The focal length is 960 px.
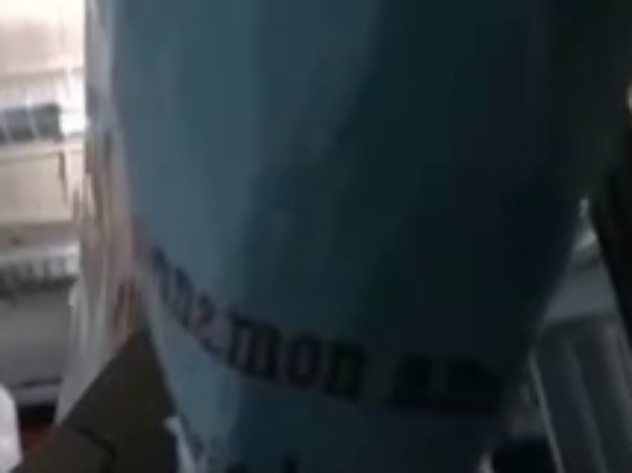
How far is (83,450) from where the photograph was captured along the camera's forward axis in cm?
6.8

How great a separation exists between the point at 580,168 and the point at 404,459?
2.0 cm

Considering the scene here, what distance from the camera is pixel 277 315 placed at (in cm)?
5.7

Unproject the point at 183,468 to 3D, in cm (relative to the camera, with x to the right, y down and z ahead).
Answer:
(-0.9, 1.6, 6.5)

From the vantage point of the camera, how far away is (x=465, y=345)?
2.27 inches

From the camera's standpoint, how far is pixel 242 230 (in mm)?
56

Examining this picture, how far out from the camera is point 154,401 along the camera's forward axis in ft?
0.254

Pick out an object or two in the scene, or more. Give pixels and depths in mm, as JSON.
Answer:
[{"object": "bag", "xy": [389, 148], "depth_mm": 53}]

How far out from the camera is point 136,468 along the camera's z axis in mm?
67

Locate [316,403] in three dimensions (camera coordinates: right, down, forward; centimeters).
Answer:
(0.0, 1.0, 5.8)

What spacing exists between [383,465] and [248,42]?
0.088ft

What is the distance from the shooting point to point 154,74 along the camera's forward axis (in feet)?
0.184

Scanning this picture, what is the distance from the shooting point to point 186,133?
2.20 inches
